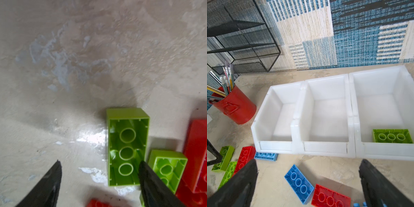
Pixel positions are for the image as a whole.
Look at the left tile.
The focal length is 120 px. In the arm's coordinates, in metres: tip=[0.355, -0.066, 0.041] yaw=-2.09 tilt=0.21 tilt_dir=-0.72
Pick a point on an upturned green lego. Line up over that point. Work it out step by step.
Upturned green lego: pixel (127, 146)
Where the gripper would land: (97, 145)
Offset right in the picture: about 0.023 m
Offset up in the picture: about 0.013 m
Picture right, in the arm's axes = (cos(yaw), sin(yaw)) = (cos(-2.09), sin(-2.09)) = (-0.496, -0.868)
Picture up, in the arm's axes = (-sin(yaw), cos(yaw)) = (0.868, -0.496)
Move = offset right * picture right + offset up * picture up = 0.023 * (-0.496, -0.868) + 0.013 * (0.868, -0.496) = (0.000, -0.026) m
Target = tip + move = (0.355, -0.066) + (0.000, -0.026) = (0.355, -0.092) m
Distance to move = sqrt(0.000^2 + (-0.026)^2) = 0.026 m
Lined up before moving (within 0.02 m)? 0.026 >= 0.02, so no
